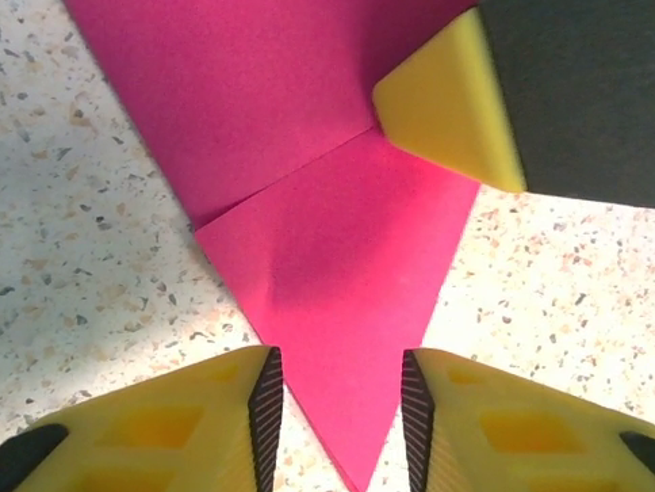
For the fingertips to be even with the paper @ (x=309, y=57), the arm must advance 0.073 meters.
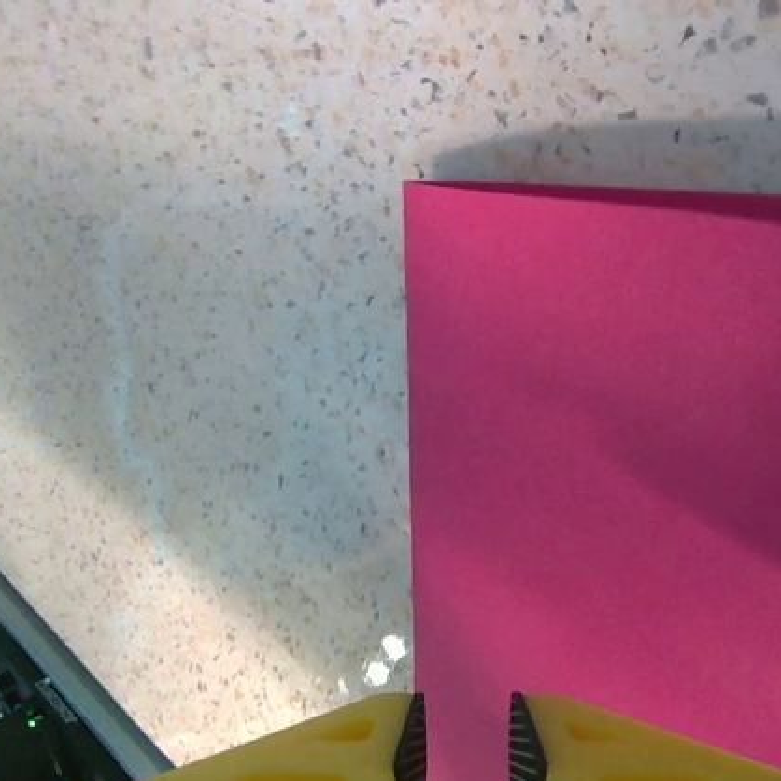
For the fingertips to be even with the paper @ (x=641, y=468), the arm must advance 0.043 meters.
